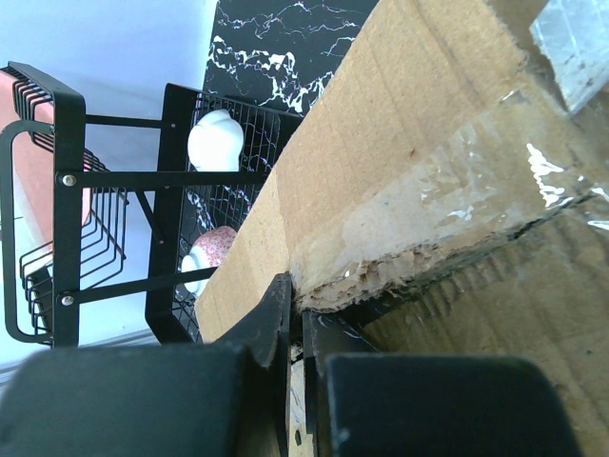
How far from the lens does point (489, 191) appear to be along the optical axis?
71 millimetres

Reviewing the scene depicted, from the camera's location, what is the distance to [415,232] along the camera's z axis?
0.083 metres

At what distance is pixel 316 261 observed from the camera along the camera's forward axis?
0.112 metres

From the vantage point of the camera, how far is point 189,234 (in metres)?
0.658

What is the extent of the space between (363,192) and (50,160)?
1.188 ft

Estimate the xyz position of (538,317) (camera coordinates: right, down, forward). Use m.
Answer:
(0.043, 0.016, 0.069)

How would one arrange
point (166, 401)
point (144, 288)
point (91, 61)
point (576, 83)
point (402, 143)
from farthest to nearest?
point (91, 61) > point (144, 288) > point (402, 143) > point (576, 83) > point (166, 401)

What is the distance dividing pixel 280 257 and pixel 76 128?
18.6cm

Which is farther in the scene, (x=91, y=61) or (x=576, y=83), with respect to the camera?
(x=91, y=61)

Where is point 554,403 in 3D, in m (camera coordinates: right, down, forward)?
(0.021, 0.015, 0.031)

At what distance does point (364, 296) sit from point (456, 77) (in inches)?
2.18

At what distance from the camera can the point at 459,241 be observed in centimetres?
7.4

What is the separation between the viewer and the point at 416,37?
0.089m

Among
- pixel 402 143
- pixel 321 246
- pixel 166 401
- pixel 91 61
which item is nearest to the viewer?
pixel 166 401

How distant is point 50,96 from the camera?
0.236 m

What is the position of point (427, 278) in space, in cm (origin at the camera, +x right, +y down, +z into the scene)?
(2.8, 1.1, 8.6)

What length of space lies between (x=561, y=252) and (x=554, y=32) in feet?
0.133

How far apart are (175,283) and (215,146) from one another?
7.74 inches

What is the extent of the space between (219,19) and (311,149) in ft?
1.697

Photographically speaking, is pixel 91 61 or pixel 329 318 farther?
pixel 91 61

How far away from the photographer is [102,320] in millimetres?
695

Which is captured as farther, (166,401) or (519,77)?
(519,77)

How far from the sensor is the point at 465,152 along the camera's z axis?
7.6cm
